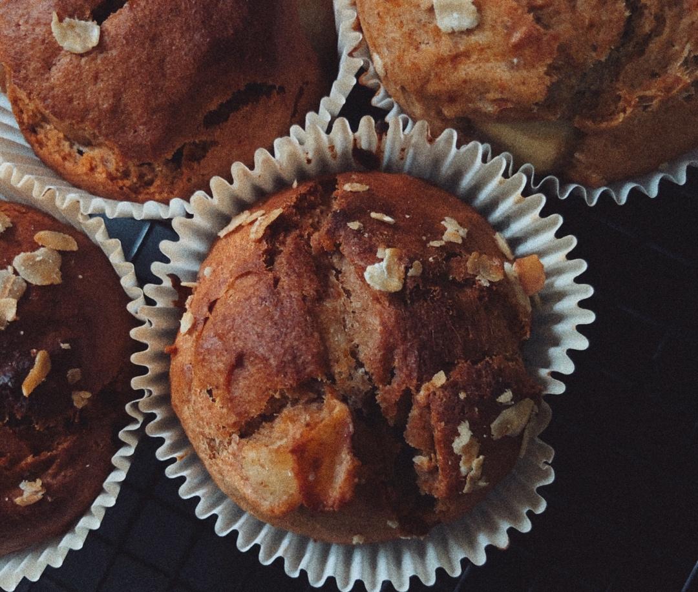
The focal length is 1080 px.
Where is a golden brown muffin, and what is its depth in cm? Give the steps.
Location: (357, 359)
Endpoints: (282, 527), (435, 189)
Size in pixels = sqrt((435 - 282)^2 + (527 - 189)^2) = 371 px
True size ≈ 5.7 cm
Depth = focal length * true size / size in pixels = 1080 * 5.7 / 371 = 16.6 cm
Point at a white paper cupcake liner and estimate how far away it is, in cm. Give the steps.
Location: (539, 347)
Endpoints: (340, 588), (399, 128)
Size in pixels = sqrt((399 - 340)^2 + (588 - 128)^2) = 464 px
True size ≈ 7.8 cm
Depth = focal length * true size / size in pixels = 1080 * 7.8 / 464 = 18.2 cm
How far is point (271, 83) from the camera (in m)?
0.185
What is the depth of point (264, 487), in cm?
16.3
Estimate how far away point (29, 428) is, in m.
0.176
